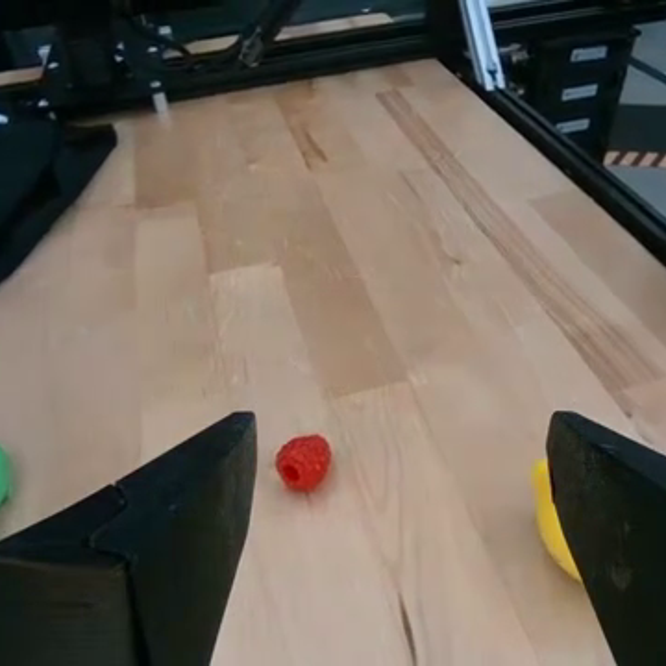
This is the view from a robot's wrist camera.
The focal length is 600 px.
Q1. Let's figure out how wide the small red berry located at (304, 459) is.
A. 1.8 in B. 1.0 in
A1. B

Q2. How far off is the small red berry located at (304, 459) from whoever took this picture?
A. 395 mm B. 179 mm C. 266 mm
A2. C

